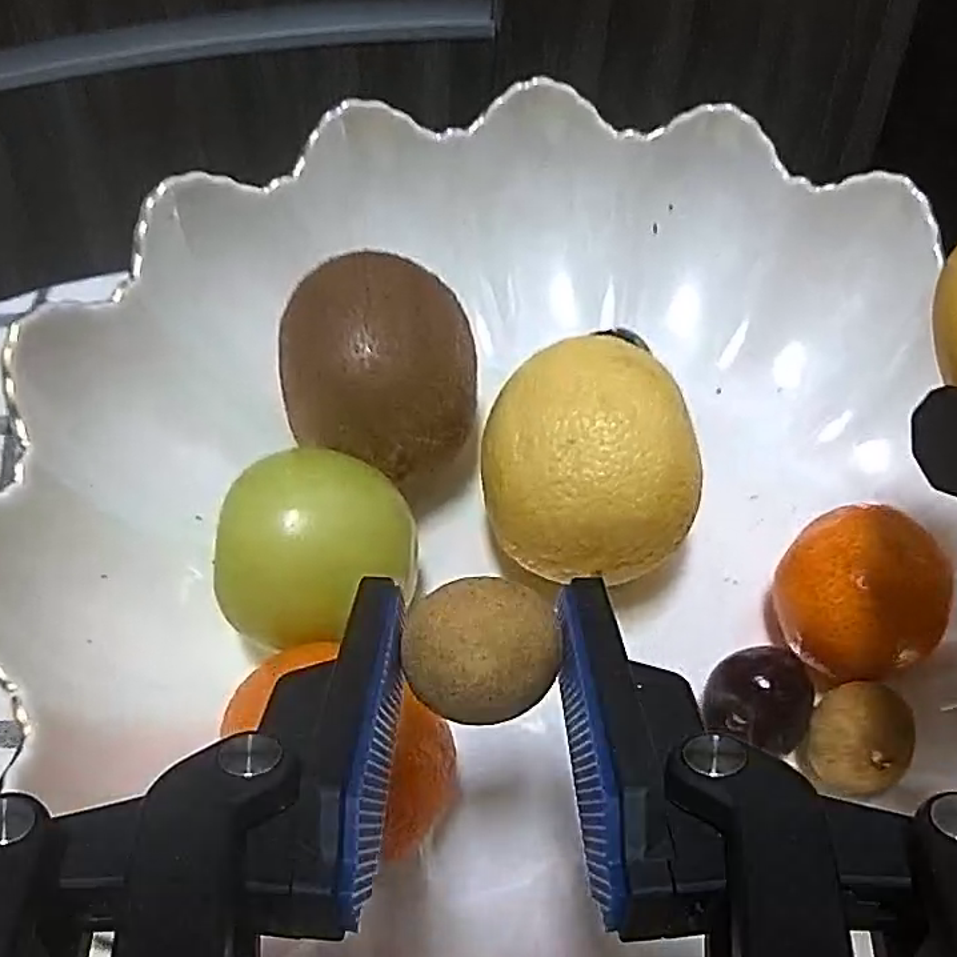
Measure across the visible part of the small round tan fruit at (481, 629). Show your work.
Real size ≈ 2.1 cm
Endpoints: (481, 577), (481, 724)
Size in the image = 724 − 577 = 147 px
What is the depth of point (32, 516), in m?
0.16
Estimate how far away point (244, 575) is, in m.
0.16
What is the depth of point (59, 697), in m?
0.14
